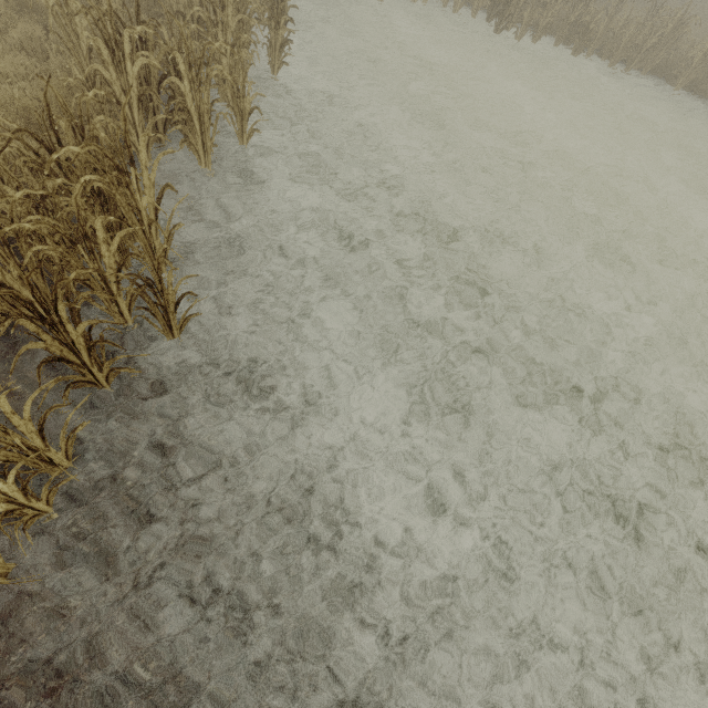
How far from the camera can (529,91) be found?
36.8ft

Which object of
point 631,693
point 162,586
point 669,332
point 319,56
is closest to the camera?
point 162,586

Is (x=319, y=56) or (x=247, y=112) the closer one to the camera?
(x=247, y=112)

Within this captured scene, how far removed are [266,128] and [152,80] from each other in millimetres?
2154

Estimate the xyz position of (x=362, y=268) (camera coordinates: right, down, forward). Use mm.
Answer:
(128, -1325, 5473)

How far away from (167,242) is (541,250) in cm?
644

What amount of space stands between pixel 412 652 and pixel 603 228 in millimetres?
8756

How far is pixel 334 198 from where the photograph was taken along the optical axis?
6.21 m

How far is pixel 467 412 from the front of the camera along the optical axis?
14.9ft

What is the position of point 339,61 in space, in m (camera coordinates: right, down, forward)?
(-0.39, -7.63, 9.23)

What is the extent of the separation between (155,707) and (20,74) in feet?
28.3

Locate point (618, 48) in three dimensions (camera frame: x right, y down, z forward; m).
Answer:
(9.40, -10.85, 12.55)

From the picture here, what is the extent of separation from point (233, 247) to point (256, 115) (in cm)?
371

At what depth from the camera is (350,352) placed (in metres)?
4.61

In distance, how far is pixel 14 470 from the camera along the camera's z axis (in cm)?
236

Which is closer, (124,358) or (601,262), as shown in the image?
(124,358)

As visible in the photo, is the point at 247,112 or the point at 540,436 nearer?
the point at 540,436

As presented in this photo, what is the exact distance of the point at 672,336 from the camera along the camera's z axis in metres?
6.32

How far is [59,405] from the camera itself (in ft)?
8.86

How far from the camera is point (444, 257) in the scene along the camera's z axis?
606 cm

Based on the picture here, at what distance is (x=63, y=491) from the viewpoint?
316 cm

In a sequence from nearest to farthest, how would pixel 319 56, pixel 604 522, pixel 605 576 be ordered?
pixel 605 576, pixel 604 522, pixel 319 56

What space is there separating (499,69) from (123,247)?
13.3 metres
